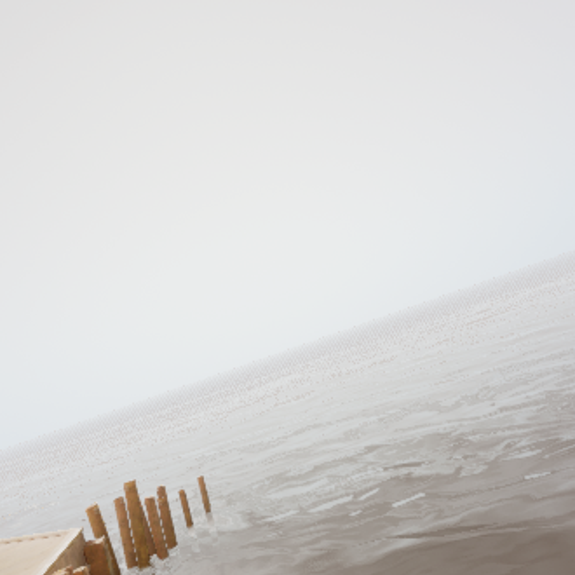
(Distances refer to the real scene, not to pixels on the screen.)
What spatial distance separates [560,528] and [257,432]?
28832mm

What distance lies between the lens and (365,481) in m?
17.5

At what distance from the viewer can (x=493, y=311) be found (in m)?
79.7

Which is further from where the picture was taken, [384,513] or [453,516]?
[384,513]

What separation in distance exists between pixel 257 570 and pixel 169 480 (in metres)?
18.9

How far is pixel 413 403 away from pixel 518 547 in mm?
18281

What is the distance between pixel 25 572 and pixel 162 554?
4.10 metres

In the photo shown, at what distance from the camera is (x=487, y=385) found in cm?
2610

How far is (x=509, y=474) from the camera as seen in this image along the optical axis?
45.4 feet

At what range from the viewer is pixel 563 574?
8.84 metres

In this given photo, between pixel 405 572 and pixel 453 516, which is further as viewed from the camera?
pixel 453 516

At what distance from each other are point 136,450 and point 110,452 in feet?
38.7

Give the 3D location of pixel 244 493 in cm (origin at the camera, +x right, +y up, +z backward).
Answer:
(-163, -782, -2150)

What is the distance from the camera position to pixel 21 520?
34.5 metres

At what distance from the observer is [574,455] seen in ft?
44.7

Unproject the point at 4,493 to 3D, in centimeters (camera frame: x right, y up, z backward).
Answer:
(-3004, -2184, -5974)

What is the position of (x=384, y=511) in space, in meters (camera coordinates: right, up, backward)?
(2.43, -5.63, -14.35)

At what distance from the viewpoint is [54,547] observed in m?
11.1

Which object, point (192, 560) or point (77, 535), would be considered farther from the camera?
point (192, 560)

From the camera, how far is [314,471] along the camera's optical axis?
21.2 metres

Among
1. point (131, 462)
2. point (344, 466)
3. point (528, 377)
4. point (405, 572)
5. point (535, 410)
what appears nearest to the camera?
point (405, 572)

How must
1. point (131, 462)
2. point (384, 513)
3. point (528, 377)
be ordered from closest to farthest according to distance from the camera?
point (384, 513) → point (528, 377) → point (131, 462)

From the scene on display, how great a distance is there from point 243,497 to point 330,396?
2381 cm
